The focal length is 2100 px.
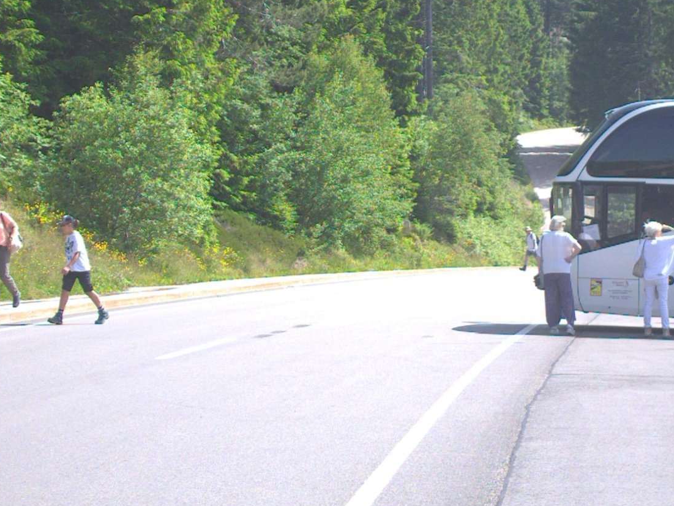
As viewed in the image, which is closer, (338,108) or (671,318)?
(671,318)

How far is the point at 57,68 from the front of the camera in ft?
179

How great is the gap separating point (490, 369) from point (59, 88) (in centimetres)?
3497

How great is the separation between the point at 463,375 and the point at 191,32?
37.4 m

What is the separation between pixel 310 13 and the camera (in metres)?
71.3

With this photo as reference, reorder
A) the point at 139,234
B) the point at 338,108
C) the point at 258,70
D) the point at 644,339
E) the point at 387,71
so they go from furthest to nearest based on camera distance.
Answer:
the point at 387,71 > the point at 338,108 > the point at 258,70 > the point at 139,234 > the point at 644,339

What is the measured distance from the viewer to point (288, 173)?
218 feet

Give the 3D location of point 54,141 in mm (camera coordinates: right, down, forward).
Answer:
(-6550, -2556, 48639)

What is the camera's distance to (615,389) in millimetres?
19415

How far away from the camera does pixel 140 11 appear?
58.4m

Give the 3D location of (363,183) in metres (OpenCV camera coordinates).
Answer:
(0.87, -2.28, 69.49)

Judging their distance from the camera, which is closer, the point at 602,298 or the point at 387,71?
the point at 602,298

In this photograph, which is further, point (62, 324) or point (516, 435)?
point (62, 324)

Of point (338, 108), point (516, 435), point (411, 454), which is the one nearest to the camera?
point (411, 454)

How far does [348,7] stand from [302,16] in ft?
22.0

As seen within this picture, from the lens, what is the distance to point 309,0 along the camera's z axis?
3038 inches

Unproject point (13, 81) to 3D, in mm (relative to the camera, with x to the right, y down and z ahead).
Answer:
(-7527, -3970, 48827)

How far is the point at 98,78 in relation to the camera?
5933cm

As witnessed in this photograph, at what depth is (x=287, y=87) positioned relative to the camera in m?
66.7

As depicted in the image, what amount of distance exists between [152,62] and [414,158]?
71.3 feet

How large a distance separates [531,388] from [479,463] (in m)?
6.21

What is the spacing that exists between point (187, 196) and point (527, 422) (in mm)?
33346

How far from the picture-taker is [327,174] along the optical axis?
6865cm
